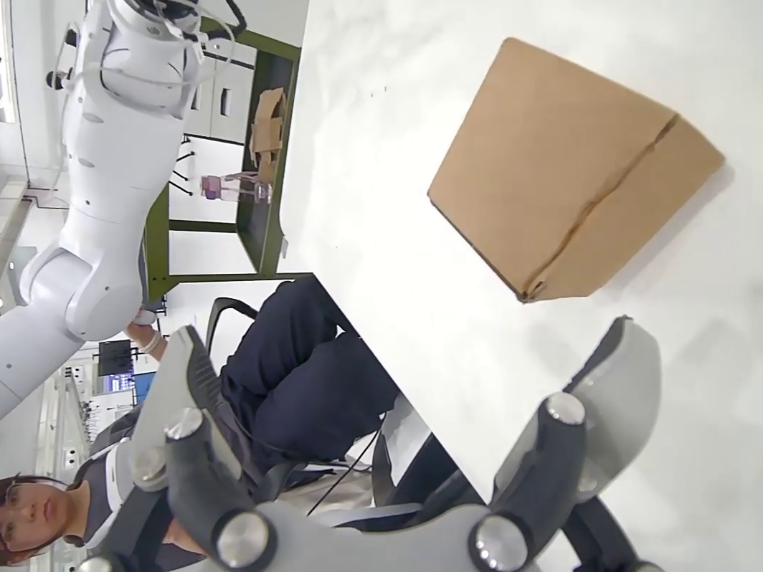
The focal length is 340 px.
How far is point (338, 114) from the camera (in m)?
0.401
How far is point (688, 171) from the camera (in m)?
0.126
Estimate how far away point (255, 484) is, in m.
0.773
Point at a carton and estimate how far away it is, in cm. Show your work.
Pixel: (569, 185)
Endpoints: (473, 247), (628, 88)
Span in the image = sqrt((628 - 473)^2 + (247 - 88)^2) = 222 px
True span: about 8.2 cm
Distance from the camera = focal length * true span / span in the image = 340 * 8.2 / 222 = 12.6 cm
